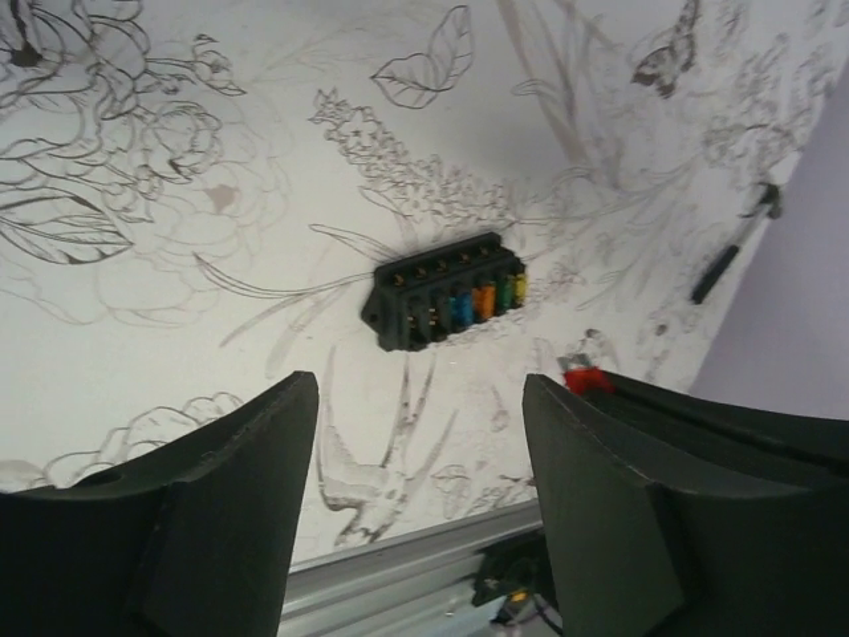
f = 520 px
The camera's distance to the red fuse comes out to twenty-one centimetres.
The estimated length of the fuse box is ten centimetres.
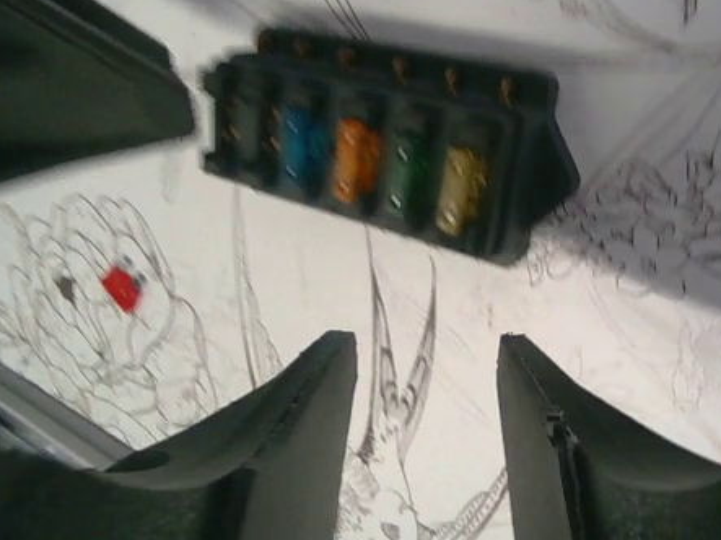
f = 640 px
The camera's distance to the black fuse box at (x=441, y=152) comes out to fifteen centimetres.
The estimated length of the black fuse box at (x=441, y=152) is ten centimetres.
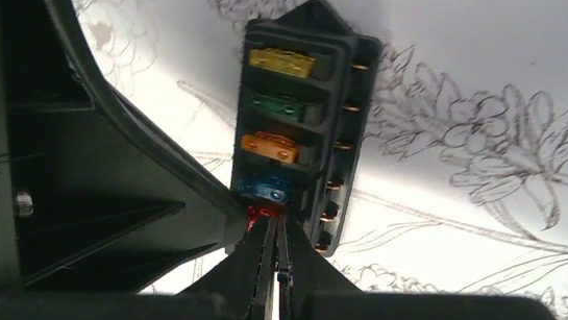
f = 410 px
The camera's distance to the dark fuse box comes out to thirteen centimetres.
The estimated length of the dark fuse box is seven centimetres.
